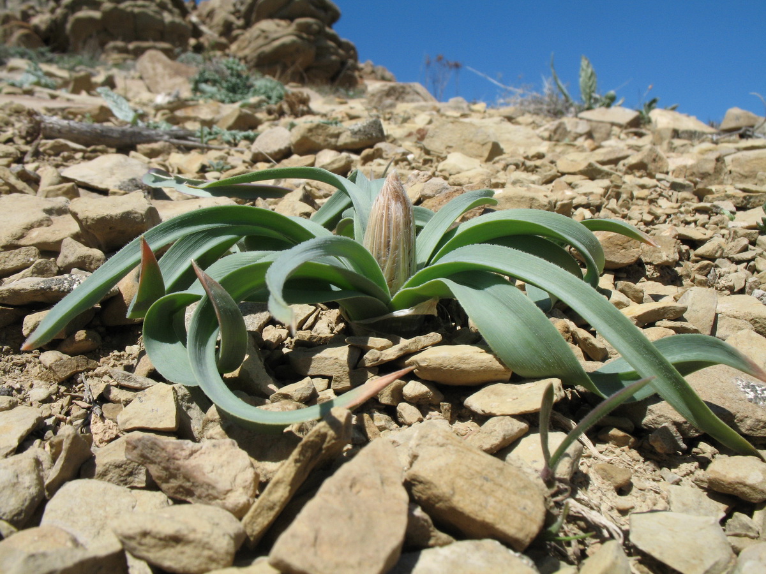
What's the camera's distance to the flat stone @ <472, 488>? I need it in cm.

The flat stone @ <472, 488> lies at roughly 26 cm from the camera.

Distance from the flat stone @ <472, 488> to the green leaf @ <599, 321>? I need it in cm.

Going straight from the green leaf @ <599, 321> to the flat stone @ <472, 488> covers 9 cm.

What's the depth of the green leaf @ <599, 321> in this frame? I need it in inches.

From where the picture was taken, the green leaf @ <599, 321> is about 12 in away.

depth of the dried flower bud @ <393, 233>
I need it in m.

In camera coordinates, the dried flower bud @ <393, 233> has a depth of 0.35 m.

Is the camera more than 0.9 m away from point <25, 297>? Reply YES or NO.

NO

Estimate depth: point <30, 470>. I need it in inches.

From the lens, point <30, 470> is about 11 in away.

